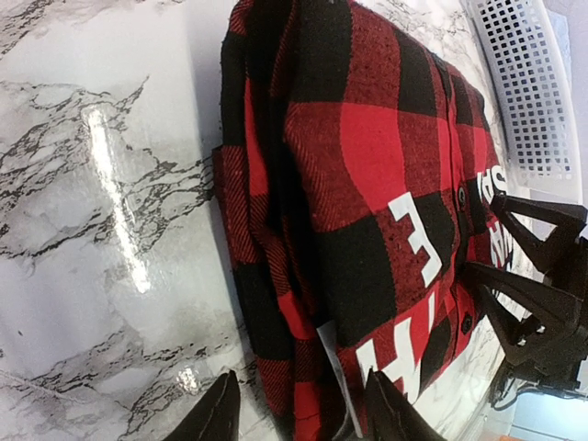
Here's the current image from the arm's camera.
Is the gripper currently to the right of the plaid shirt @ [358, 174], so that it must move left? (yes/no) No.
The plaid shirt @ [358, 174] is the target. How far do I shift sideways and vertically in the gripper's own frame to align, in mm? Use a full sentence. To line the gripper up with the plaid shirt @ [358, 174] in its own frame, it should move 18 millimeters to the right and 62 millimeters up.
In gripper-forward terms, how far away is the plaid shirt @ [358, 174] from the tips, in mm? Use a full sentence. Along the tool axis, the plaid shirt @ [358, 174] sits beyond the tool tip by 34 millimeters.
